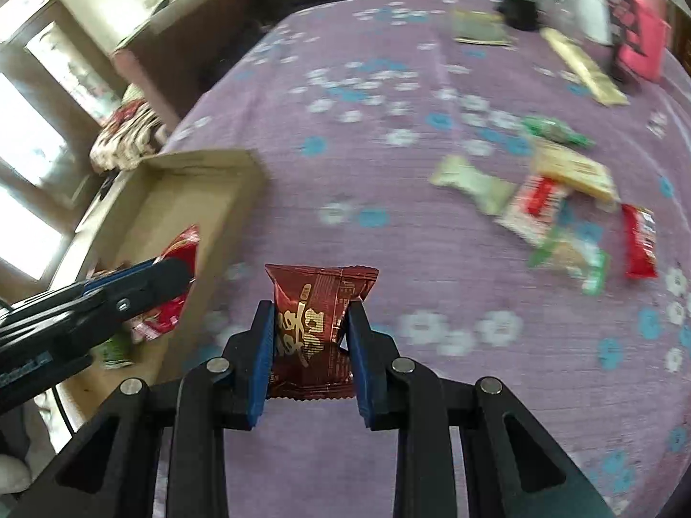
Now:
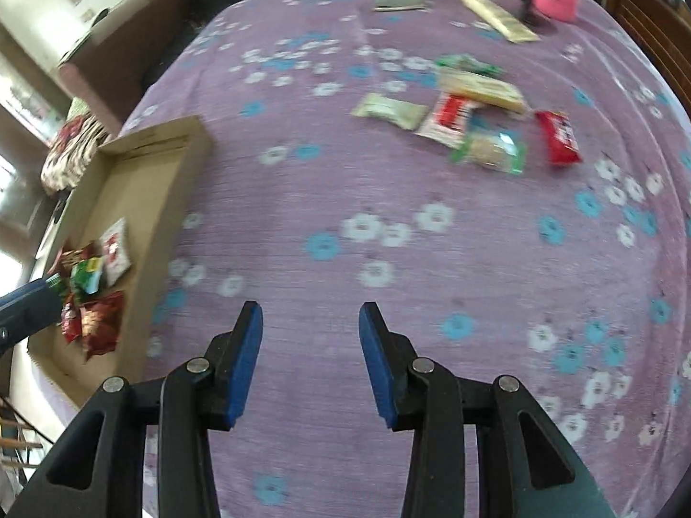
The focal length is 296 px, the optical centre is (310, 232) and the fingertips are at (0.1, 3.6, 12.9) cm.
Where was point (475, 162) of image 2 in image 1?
[556, 268]
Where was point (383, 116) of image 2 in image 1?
[464, 190]
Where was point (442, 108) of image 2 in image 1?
[531, 192]
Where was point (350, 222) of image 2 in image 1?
[409, 318]
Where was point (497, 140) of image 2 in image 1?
[582, 247]
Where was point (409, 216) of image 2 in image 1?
[474, 323]
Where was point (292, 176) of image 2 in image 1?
[352, 245]
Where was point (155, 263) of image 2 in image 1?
[192, 309]
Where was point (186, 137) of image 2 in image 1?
[236, 168]
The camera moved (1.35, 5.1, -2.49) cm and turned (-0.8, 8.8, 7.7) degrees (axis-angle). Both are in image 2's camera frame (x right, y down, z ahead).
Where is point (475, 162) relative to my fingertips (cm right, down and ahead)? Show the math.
Same point in image 1: (556, 268)
Lens distortion: too large to triangulate
Estimated depth ≈ 19.2 cm
Right of the camera ≈ 12.3 cm
Down from the camera ≈ -5.2 cm
Offset = (right, down, depth) − fingertips = (12.3, -5.2, 19.2) − (0.1, 3.6, 12.9) = (12.2, -8.8, 6.3) cm
Between the fingers? no
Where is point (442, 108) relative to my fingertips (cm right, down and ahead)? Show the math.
Same point in image 1: (531, 192)
Lens distortion: too large to triangulate
Estimated depth ≈ 20.4 cm
Right of the camera ≈ 10.5 cm
Down from the camera ≈ -9.9 cm
Offset = (right, down, depth) − fingertips = (10.5, -9.9, 20.4) − (0.1, 3.6, 12.9) = (10.4, -13.5, 7.5) cm
Between the fingers? no
